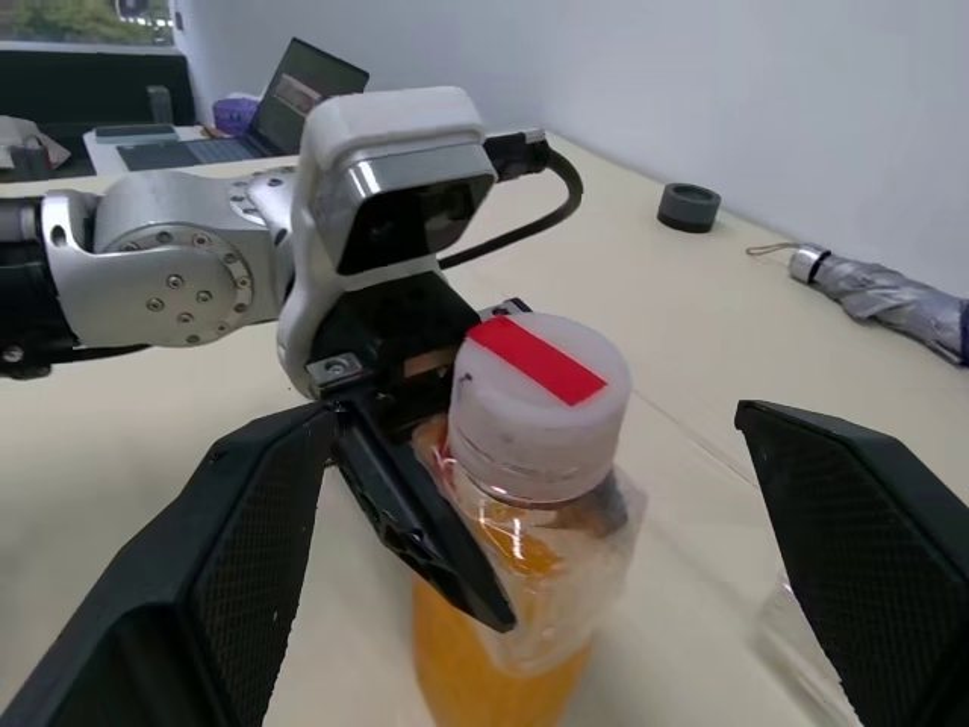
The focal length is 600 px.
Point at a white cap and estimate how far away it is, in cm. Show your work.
Position in the image: (530, 447)
Endpoints: (453, 396), (621, 422)
Size in the image = √((621 − 453)² + (422 − 396)²) = 170 px
Actual size ≈ 3.8 cm
Distance from the camera = focal length × actual size ÷ size in the image = 600 × 3.8 ÷ 170 = 13.4 cm
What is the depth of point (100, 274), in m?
0.203
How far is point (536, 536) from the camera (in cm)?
13.6
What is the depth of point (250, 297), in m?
0.234
